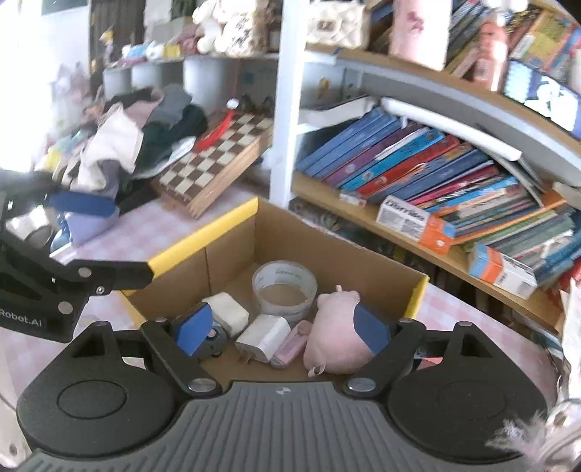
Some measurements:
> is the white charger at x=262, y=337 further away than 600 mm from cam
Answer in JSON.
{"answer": false}
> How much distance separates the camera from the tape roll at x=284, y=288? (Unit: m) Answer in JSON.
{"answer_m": 0.383}
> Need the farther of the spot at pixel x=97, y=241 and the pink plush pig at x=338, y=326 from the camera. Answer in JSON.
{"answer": "spot at pixel x=97, y=241"}
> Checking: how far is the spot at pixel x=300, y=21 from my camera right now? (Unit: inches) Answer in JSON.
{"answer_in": 13.3}
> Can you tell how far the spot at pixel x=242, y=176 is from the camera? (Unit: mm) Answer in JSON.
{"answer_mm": 672}
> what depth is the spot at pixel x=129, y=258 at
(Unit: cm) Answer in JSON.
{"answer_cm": 40.4}
